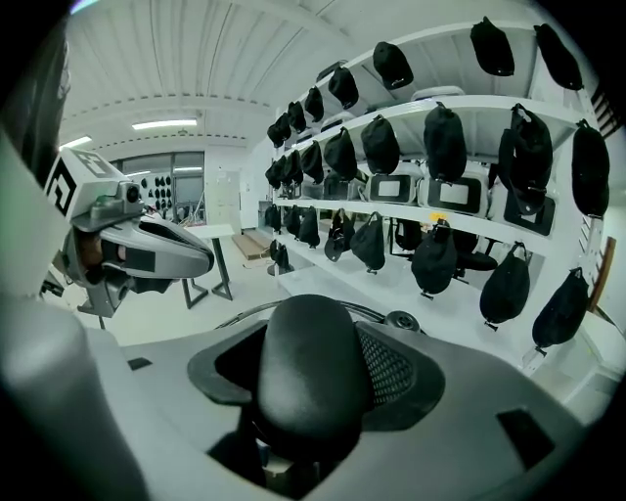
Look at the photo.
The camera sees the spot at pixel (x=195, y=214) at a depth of 11 feet.
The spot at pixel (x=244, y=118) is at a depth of 8 feet.
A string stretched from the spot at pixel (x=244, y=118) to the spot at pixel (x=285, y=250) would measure 11 feet.
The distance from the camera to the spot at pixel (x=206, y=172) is 10 feet.
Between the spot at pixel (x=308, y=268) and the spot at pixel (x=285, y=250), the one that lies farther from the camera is the spot at pixel (x=308, y=268).
